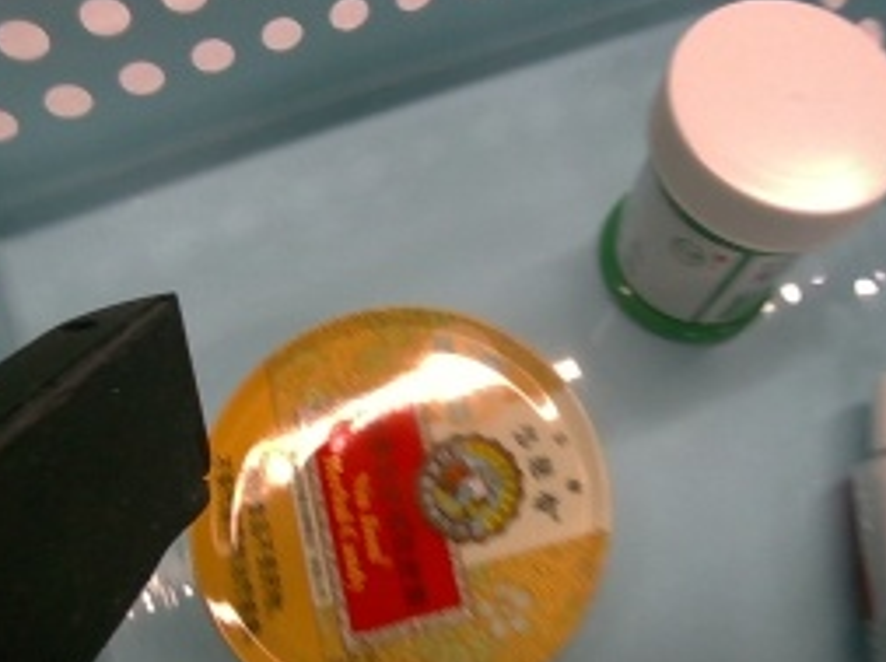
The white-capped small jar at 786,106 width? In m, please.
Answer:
0.034m
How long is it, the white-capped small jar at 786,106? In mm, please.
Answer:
64mm
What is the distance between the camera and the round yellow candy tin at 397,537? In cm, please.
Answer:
12.4cm
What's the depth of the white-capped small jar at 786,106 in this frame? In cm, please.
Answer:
11.6cm
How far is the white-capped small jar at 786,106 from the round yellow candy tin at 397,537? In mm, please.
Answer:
91mm
